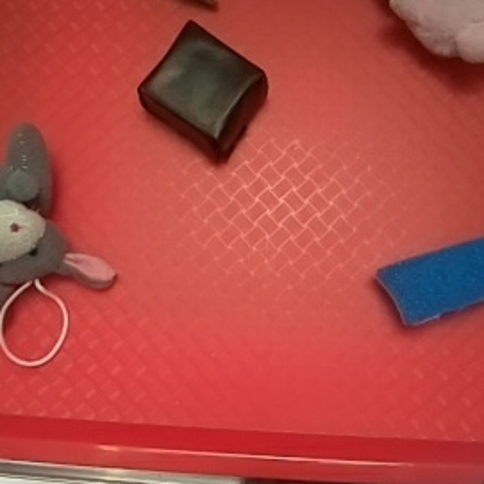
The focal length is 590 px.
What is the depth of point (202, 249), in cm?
28.5
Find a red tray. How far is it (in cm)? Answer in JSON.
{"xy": [275, 413], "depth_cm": 27.9}
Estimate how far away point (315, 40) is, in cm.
29.0
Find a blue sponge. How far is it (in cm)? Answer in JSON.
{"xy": [463, 277], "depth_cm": 26.6}
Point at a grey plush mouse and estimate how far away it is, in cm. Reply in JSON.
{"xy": [11, 224], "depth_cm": 26.2}
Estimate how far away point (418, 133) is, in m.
0.286
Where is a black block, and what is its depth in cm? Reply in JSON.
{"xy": [200, 88], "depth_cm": 26.8}
